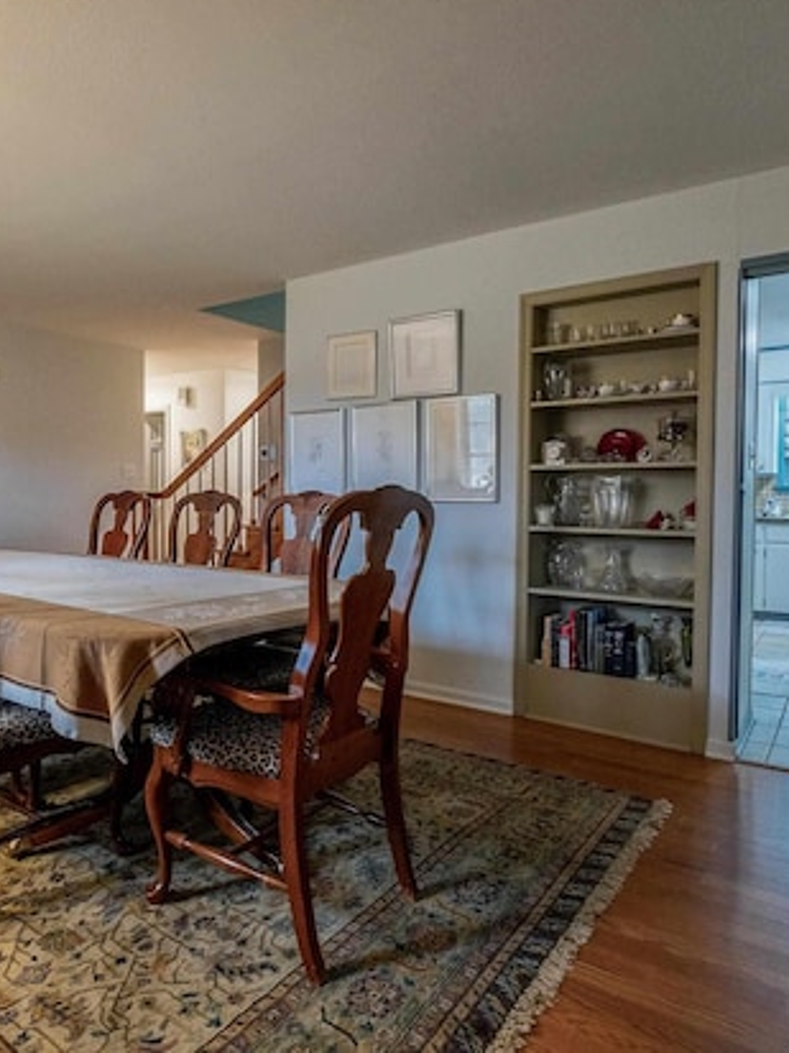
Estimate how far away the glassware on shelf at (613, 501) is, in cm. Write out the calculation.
Edges: (613, 475), (613, 528)
Physical size ≈ 24.2 cm
Size in pixels = 528 − 475 = 53 px
Focal length ≈ 710 px
Depth = focal length × physical size ÷ size in pixels = 710 × 24.2 ÷ 53 = 324.2 cm
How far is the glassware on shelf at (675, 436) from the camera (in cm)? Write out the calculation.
Edges: (675, 410), (675, 462)
Physical size ≈ 22.8 cm
Size in pixels = 462 − 410 = 52 px
Depth = focal length × physical size ÷ size in pixels = 710 × 22.8 ÷ 52 = 311.3 cm
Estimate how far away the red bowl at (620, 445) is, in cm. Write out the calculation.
Edges: (595, 444), (646, 445)
Physical size ≈ 23.0 cm
Size in pixels = √((646 − 595)² + (445 − 444)²) = 51 px
Depth = focal length × physical size ÷ size in pixels = 710 × 23.0 ÷ 51 = 320.2 cm
